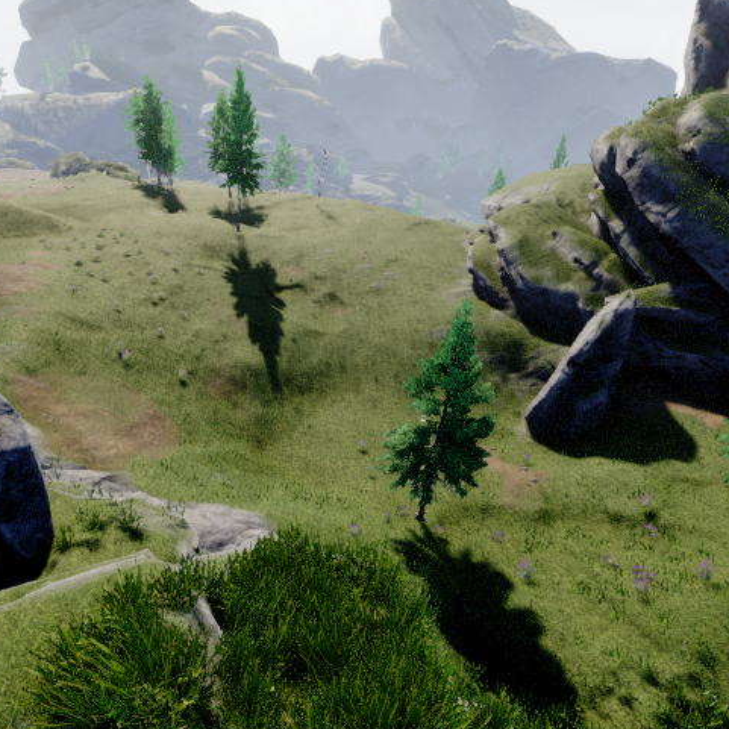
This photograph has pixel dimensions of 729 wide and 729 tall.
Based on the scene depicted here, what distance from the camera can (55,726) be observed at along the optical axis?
491 cm

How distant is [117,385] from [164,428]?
3816 mm

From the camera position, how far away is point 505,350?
36.2m

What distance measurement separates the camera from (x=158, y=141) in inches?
2281

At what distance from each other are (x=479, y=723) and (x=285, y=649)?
4059mm

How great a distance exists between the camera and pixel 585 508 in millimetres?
24624

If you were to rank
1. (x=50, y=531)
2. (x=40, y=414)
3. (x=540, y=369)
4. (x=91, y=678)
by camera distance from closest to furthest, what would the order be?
(x=91, y=678) < (x=50, y=531) < (x=40, y=414) < (x=540, y=369)

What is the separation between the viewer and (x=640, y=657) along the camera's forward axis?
56.1 ft

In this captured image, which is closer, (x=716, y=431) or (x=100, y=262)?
(x=716, y=431)

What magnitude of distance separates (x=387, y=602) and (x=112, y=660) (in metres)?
4.66

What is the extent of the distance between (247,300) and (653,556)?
30.5m

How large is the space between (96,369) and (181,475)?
942cm

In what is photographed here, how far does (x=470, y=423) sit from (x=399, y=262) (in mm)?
31480

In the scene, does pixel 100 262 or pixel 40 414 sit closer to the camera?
pixel 40 414

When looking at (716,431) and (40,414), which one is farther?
(716,431)

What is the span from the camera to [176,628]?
5.83 metres

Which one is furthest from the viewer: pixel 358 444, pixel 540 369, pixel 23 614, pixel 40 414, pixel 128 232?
pixel 128 232

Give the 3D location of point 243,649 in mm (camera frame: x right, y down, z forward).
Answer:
(-1631, 3740, 6542)

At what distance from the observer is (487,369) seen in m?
35.5

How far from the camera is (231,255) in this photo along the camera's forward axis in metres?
45.0

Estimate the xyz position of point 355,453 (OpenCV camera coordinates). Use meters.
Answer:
(-0.65, 5.10, 28.68)

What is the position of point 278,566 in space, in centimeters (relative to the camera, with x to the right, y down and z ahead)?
(-170, 384, 948)

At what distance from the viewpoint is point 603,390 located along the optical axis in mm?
29430
